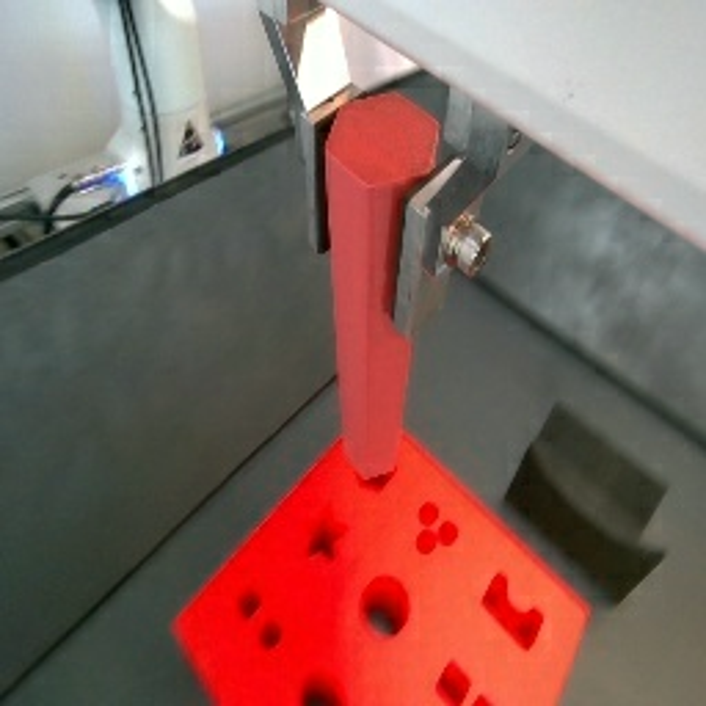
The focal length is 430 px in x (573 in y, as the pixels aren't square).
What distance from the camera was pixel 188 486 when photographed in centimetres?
40.8

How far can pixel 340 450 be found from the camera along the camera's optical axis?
1.333 ft

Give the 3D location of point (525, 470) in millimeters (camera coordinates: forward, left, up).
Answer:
(413, -173, -82)

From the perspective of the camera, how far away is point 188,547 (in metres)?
0.396

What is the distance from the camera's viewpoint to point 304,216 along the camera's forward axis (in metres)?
0.496

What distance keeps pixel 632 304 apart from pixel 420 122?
0.547 meters

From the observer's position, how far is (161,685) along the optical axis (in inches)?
13.18

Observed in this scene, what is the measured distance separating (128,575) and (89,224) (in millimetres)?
230

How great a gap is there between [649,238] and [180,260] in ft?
1.859

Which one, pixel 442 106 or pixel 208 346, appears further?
pixel 442 106

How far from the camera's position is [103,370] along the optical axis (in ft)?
1.207

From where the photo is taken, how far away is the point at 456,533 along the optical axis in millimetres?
372

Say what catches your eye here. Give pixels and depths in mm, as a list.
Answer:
- board (384, 594): 356 mm

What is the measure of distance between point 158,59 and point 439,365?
0.443m

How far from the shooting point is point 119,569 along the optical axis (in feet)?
1.216

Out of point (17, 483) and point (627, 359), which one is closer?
point (17, 483)

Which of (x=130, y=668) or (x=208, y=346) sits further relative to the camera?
(x=208, y=346)

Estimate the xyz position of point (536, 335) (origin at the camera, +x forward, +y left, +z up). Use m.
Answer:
(0.594, -0.264, 0.021)
